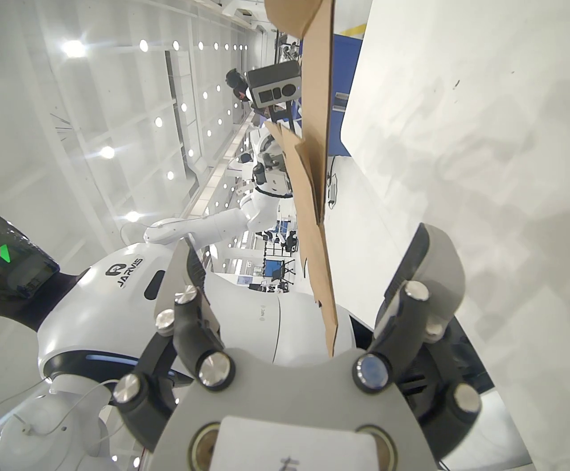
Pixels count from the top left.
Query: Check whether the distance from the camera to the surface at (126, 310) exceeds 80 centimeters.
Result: No.
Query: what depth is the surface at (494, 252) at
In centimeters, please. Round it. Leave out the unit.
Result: 20
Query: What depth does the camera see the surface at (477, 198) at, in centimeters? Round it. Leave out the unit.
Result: 23
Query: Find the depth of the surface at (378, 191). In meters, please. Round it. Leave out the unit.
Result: 0.43
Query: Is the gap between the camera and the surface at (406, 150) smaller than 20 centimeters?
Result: No.
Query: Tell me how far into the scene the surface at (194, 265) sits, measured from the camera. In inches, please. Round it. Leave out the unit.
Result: 4
